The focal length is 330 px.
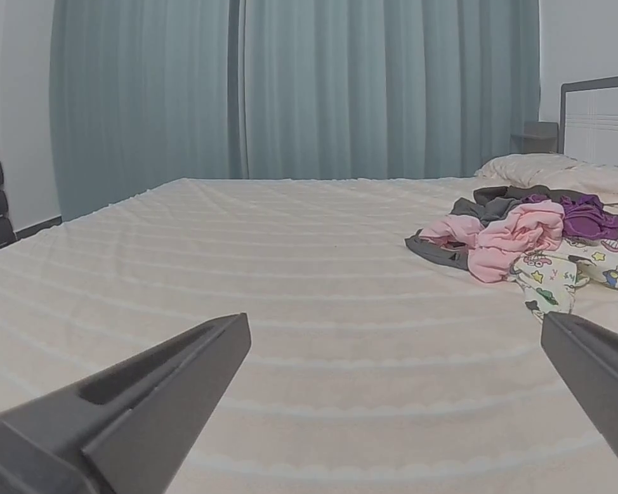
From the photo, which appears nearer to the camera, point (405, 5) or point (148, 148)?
point (405, 5)

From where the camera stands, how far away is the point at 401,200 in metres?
1.103

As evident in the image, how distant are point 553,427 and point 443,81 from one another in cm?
171.1

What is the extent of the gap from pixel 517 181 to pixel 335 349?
101.8 cm

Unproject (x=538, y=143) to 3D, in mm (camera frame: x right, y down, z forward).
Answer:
(1201, -501, 1397)

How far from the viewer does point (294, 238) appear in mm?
852

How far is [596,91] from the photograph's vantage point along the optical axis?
0.906m

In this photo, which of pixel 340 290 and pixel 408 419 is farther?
pixel 340 290

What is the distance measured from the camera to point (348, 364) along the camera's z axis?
1.360 ft

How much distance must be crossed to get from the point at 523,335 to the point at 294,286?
15.24 inches

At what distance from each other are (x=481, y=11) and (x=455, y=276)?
5.516ft

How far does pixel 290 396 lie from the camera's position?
0.377 meters

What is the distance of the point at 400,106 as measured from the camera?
5.250 ft

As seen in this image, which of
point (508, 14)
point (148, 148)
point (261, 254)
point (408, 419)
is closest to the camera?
point (408, 419)

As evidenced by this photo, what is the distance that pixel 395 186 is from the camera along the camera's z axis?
129.3 cm

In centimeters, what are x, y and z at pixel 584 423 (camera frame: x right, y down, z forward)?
(25.5, 20.0, 25.0)

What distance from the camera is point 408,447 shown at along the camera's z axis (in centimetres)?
28.7

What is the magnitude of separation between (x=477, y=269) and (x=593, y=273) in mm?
213

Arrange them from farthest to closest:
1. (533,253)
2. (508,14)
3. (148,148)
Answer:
1. (148,148)
2. (508,14)
3. (533,253)

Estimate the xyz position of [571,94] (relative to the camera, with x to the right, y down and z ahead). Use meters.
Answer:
(1.204, -0.656, 1.084)

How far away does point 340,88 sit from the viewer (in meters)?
1.623

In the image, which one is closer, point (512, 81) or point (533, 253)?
point (533, 253)

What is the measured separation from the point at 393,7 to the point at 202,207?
138.9cm
